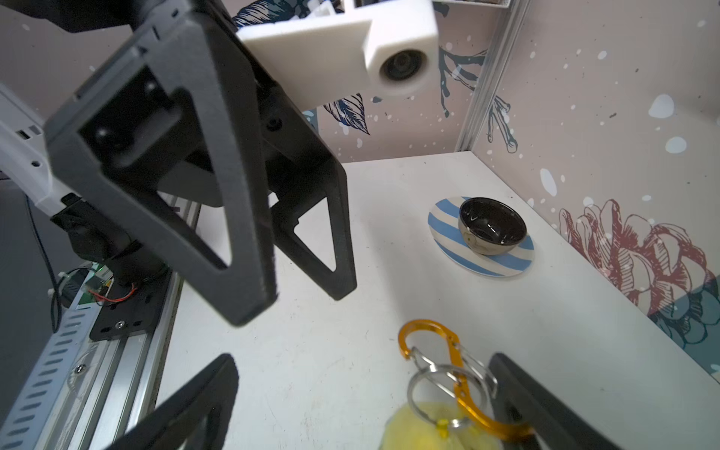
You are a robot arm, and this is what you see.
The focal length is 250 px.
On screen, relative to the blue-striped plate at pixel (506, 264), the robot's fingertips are lower.
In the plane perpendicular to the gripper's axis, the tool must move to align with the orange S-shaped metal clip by 48mm right and 6mm down.
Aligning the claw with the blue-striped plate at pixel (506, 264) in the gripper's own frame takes 256mm right and 176mm down.
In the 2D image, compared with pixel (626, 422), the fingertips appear higher.
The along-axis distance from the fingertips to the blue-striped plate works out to 311mm.
